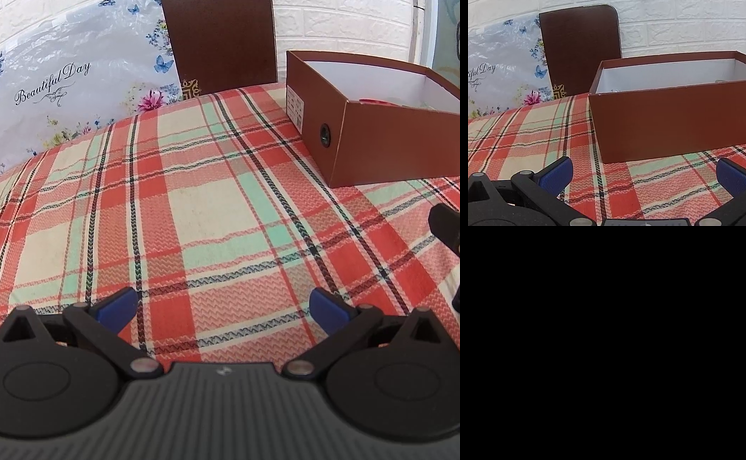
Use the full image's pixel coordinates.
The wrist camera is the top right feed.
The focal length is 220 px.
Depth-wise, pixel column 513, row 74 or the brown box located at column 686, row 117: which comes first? the brown box located at column 686, row 117
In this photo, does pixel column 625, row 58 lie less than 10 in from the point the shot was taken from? no
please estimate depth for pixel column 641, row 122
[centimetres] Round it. 25 cm
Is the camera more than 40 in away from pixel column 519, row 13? no
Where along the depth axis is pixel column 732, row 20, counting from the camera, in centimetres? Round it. 58 cm
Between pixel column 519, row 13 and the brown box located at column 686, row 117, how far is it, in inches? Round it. 20 in
